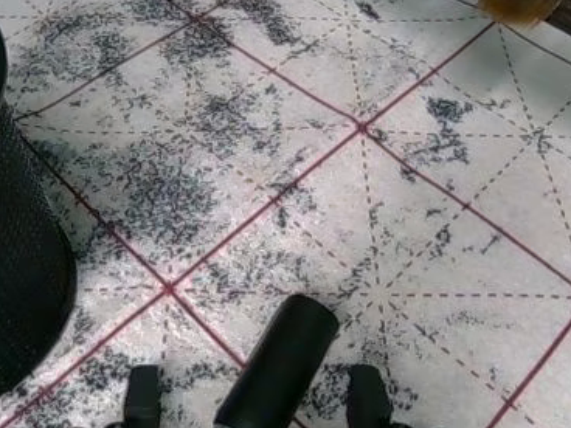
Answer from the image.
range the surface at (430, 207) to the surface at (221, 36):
12.1 centimeters
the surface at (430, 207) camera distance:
22.9 centimeters
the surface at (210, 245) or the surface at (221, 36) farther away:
the surface at (221, 36)
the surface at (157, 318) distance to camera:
19.6 centimeters
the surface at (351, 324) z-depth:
20.1 centimeters
